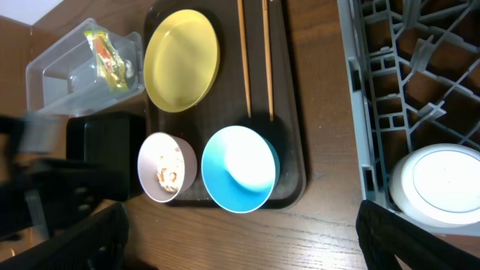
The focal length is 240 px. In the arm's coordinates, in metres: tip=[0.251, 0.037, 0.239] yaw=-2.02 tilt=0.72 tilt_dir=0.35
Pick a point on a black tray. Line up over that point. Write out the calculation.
Black tray: pixel (219, 112)
Going straight down, the gripper lands at: (343, 169)
Gap right in the image ≈ -0.192 m
Gap up in the image ≈ 0.084 m
Image right, in the arm's axes = (cos(yaw), sin(yaw)) = (cos(-2.02), sin(-2.02)) = (-0.434, -0.901)
Image up, in the arm's axes = (-sin(yaw), cos(yaw)) = (0.901, -0.434)
Move = gap right × image right + gap up × image up = -0.192 × (-0.434, -0.901) + 0.084 × (0.901, -0.434) = (0.159, 0.137) m
Target = tip + move = (0.251, 0.037) + (0.159, 0.137) = (0.410, 0.174) m
Distance to move = √(0.159² + 0.137²) = 0.210 m
Lined up already (within 0.02 m)? 0.210 ≥ 0.02, so no
